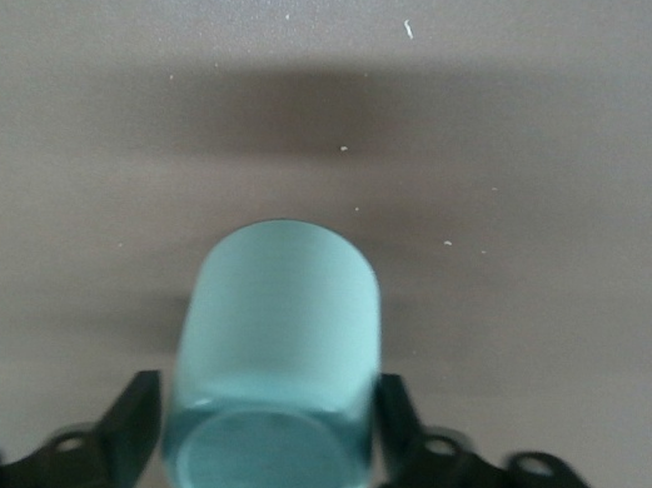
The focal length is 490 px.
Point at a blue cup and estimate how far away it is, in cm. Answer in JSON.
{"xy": [267, 438], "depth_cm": 11.5}
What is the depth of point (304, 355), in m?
0.12
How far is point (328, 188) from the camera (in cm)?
18.0
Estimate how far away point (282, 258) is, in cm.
16.4
